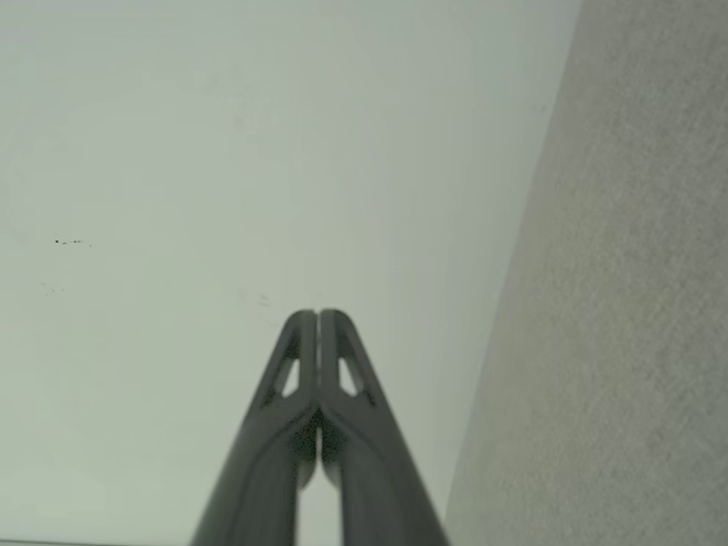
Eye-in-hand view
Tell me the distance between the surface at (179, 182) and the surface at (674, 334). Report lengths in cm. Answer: Roughly 53.7cm.
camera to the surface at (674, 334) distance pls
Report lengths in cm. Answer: Roughly 21.1cm.
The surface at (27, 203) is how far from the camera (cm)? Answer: Roughly 61.6cm.
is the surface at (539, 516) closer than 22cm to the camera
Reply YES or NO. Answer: NO.
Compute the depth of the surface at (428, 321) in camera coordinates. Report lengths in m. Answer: Roughly 0.744m.
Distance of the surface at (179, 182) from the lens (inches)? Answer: Roughly 24.1in.
